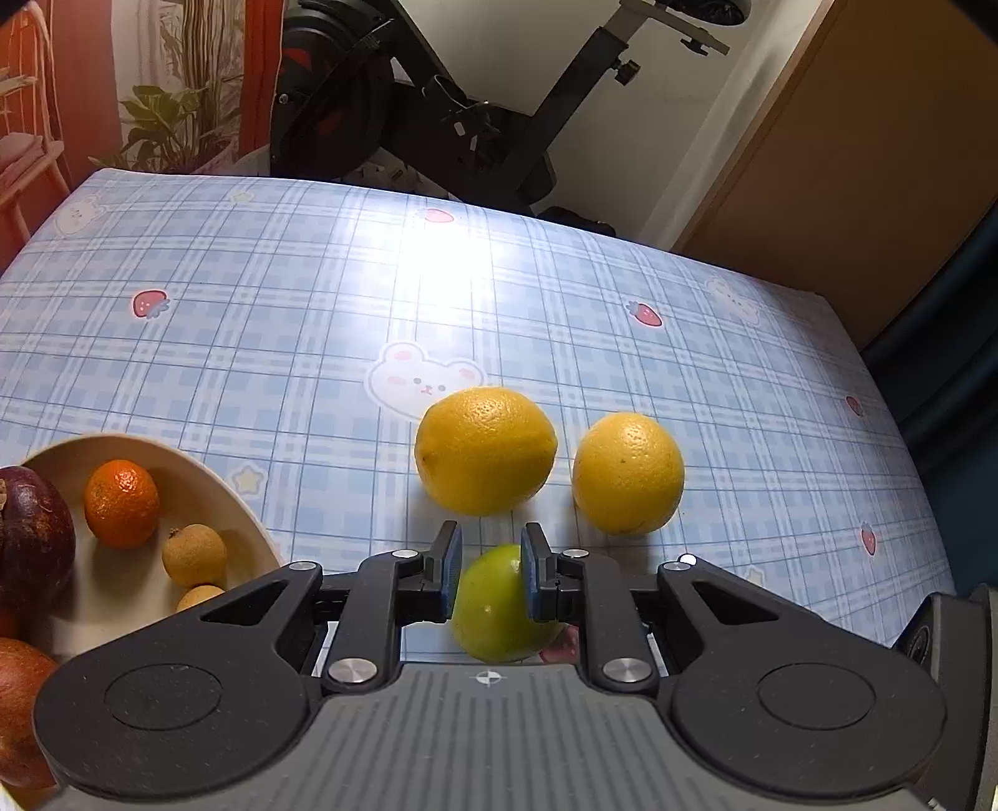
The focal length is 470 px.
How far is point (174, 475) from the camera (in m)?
0.162
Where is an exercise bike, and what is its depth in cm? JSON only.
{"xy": [341, 102], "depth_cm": 82.6}
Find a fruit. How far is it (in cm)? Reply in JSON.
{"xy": [119, 494], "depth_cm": 14.1}
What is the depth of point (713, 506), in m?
0.262
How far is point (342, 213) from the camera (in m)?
0.311
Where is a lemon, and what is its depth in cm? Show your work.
Position in the image: (486, 446)
Opposite edges: (416, 466), (555, 433)
Size in pixels = sqrt((555 - 416)^2 + (466 - 433)^2) = 143 px
Real size: about 5.9 cm
Distance = focal length * real size / size in pixels = 470 * 5.9 / 143 = 19.4 cm
